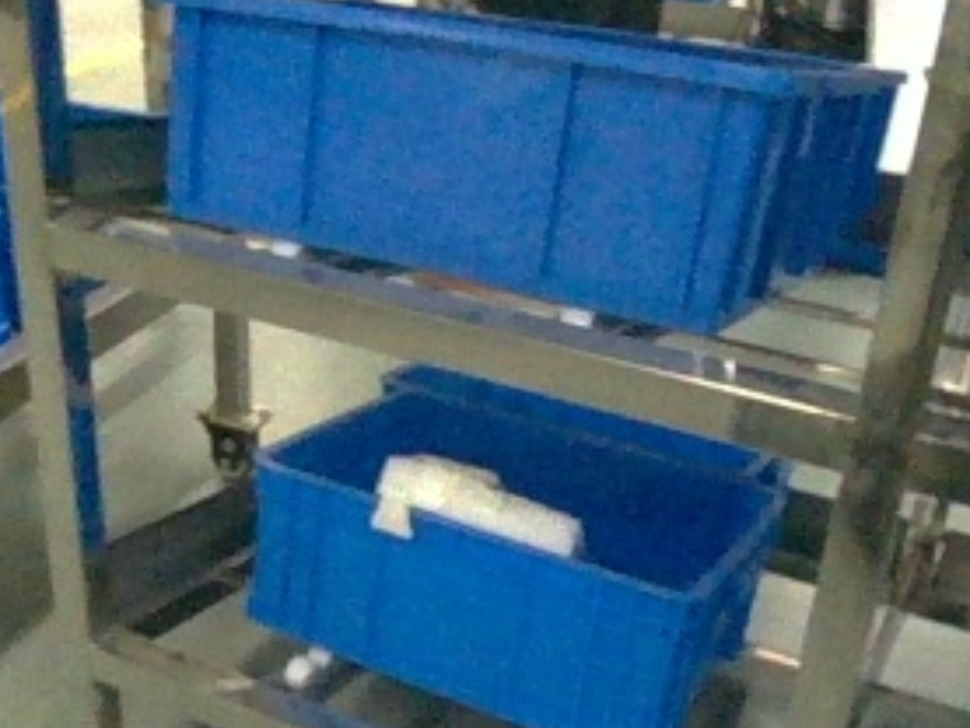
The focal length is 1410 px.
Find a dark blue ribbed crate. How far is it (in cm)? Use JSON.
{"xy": [590, 649], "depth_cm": 117.8}
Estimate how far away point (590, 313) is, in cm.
96.8
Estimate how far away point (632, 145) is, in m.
0.918
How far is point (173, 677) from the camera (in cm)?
128.7
